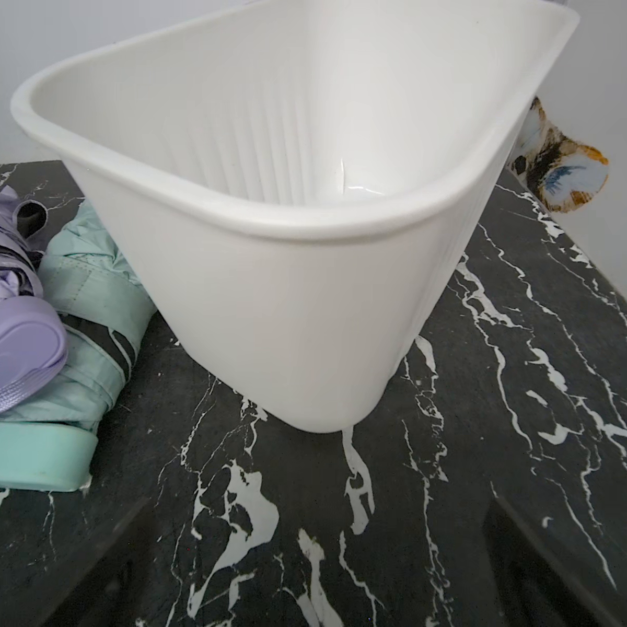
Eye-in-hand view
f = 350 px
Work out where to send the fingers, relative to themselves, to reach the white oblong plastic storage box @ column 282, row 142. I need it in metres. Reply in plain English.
To get to the white oblong plastic storage box @ column 282, row 142: 0.031 m left, 0.080 m up and 0.218 m forward.
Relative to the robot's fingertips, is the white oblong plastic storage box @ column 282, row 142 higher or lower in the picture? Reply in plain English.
The white oblong plastic storage box @ column 282, row 142 is higher in the picture.
